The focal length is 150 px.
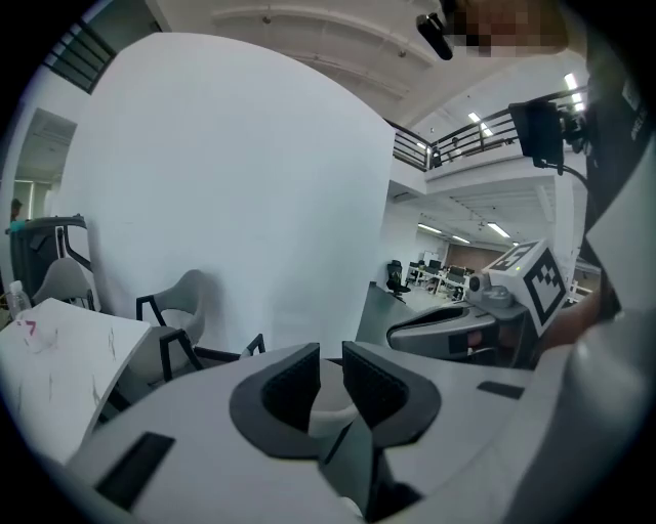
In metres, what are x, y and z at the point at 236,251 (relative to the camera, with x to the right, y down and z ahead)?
(-0.575, -0.082, 0.859)

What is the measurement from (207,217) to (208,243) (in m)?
0.158

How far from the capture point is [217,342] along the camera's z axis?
952 millimetres

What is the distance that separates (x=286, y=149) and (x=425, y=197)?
9.590ft

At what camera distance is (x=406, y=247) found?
3.835m

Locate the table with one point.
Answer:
[51,353]

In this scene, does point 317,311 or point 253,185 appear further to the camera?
point 317,311

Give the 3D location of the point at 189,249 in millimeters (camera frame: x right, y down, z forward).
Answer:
(-900, -99, 782)

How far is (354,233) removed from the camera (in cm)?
100.1

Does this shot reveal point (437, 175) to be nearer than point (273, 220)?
No

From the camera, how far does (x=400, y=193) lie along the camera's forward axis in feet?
10.005

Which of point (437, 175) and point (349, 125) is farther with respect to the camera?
point (437, 175)

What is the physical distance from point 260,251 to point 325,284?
1.529 ft

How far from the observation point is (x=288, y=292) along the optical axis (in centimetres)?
98.8

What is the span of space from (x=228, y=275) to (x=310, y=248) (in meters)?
0.558

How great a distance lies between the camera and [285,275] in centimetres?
96.0

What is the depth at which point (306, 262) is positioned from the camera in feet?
3.185

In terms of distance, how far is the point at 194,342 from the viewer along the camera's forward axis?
523mm
